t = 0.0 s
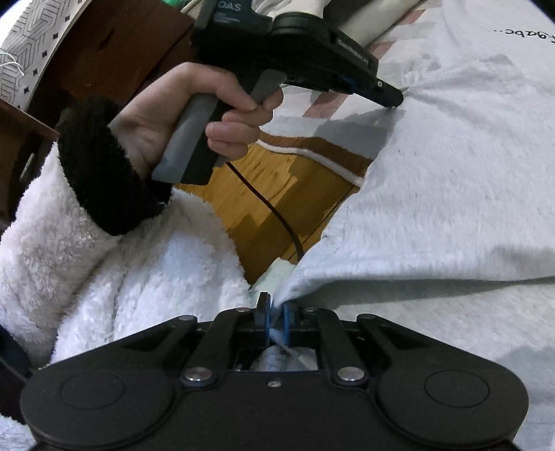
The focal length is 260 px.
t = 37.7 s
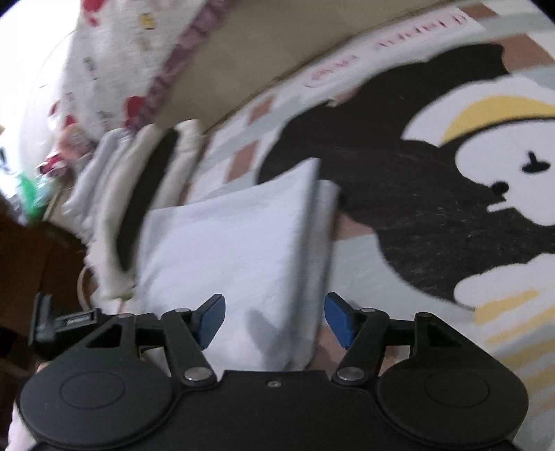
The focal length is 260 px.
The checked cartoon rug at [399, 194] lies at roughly 16.1cm from the camera.
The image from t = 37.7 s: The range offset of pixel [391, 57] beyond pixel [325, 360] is 7.8cm.
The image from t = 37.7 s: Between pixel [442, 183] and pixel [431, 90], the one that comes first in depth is pixel [442, 183].
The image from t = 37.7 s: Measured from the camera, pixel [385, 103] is 20.5cm away.
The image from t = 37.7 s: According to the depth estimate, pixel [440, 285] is 11.7cm from the camera.
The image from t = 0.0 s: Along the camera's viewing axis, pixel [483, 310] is 9.6cm out.
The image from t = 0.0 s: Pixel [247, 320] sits 9.7cm from the camera.
